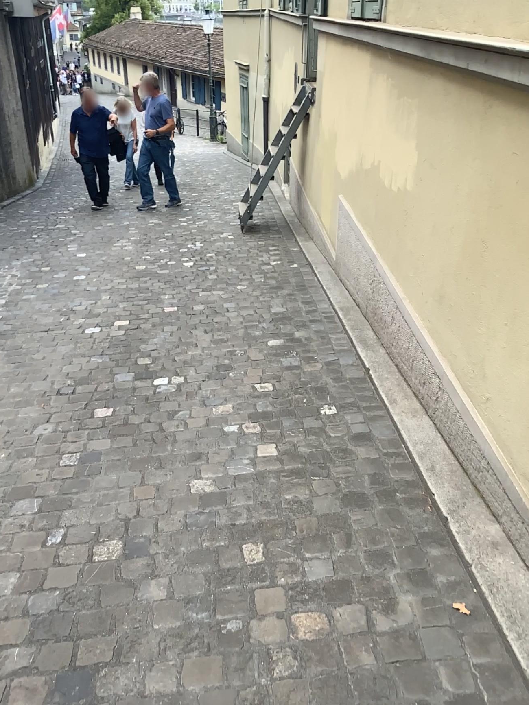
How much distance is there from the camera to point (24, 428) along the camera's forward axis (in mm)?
2901

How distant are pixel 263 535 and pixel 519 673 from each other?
854mm

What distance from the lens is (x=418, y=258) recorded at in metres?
2.90

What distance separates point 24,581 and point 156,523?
1.46 ft

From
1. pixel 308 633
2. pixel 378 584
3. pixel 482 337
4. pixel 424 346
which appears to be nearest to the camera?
pixel 308 633

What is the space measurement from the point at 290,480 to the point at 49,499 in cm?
89

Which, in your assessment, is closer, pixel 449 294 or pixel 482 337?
pixel 482 337

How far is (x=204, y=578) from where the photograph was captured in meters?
1.94

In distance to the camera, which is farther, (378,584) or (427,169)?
(427,169)

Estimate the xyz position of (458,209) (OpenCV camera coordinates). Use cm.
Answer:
(71, -52, 236)

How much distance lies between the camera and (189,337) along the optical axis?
3931 mm

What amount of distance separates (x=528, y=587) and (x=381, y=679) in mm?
488

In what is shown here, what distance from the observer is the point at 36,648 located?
172cm

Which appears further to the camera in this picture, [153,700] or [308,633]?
[308,633]

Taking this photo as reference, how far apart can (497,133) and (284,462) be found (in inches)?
54.7

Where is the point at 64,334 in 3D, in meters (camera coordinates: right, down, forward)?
(-1.26, -0.11, 4.08)

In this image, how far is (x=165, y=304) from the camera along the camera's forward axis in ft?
15.0

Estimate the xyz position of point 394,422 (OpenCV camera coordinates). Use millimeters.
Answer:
(552, 300, 2756)

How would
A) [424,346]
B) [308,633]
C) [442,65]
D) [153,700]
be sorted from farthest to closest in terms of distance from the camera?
1. [424,346]
2. [442,65]
3. [308,633]
4. [153,700]

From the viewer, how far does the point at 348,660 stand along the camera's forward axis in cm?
163

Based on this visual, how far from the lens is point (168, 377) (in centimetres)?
337

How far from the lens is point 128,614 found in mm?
1817

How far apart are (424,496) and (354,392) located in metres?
0.92
